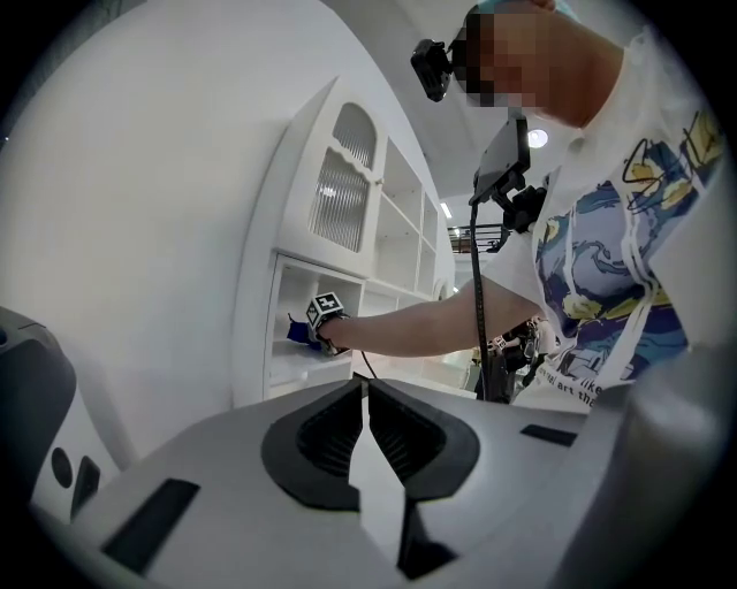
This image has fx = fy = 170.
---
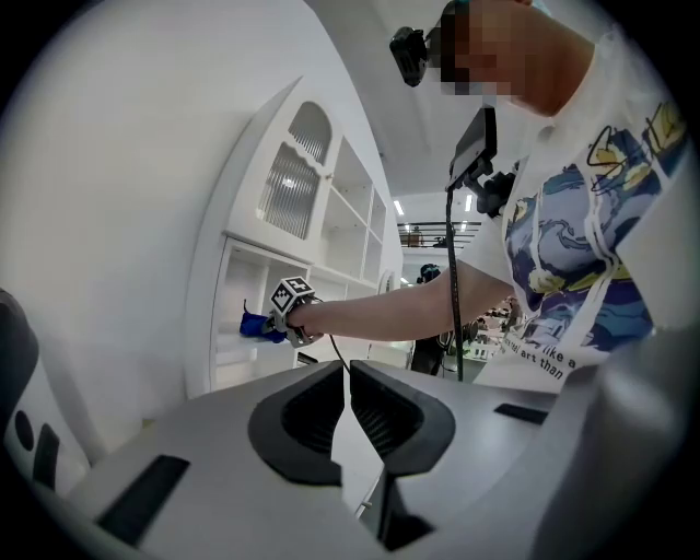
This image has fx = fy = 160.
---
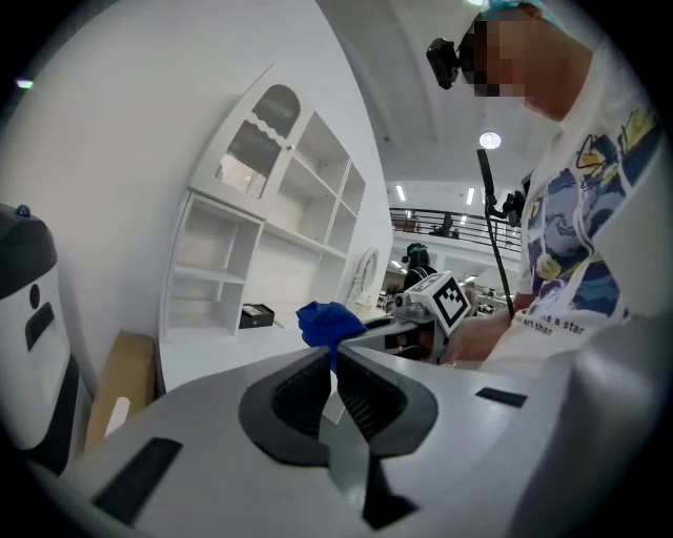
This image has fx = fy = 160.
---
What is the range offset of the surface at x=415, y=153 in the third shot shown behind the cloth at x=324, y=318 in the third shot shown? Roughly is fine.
391 centimeters
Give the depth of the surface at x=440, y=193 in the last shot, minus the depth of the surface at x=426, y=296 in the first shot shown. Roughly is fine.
364 centimeters
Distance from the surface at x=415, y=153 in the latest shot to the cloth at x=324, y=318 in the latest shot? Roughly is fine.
599 centimeters
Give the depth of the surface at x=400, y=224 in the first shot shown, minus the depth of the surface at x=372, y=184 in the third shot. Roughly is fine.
-108 centimeters
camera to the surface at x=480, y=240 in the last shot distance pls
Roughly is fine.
405 centimeters
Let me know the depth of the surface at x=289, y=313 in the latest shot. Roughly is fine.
107 centimeters
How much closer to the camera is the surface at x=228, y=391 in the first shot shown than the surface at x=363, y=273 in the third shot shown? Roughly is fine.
157 centimeters
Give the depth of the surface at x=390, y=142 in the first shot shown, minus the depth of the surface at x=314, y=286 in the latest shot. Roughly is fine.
-65 centimeters
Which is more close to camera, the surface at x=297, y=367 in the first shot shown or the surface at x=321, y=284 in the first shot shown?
the surface at x=297, y=367 in the first shot shown
